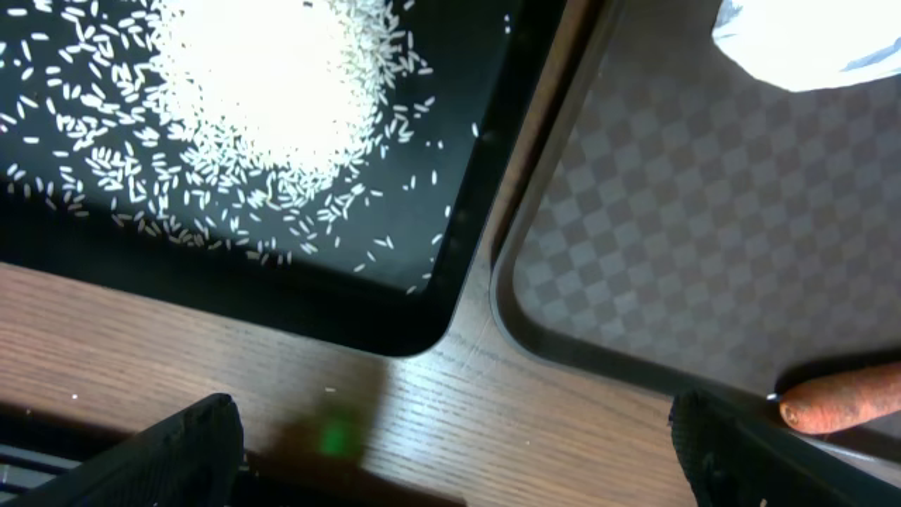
The black tray near (330,303) closer than 100 millimetres to the fingertips? Write 1 for yes and 0 for no.
=> 0
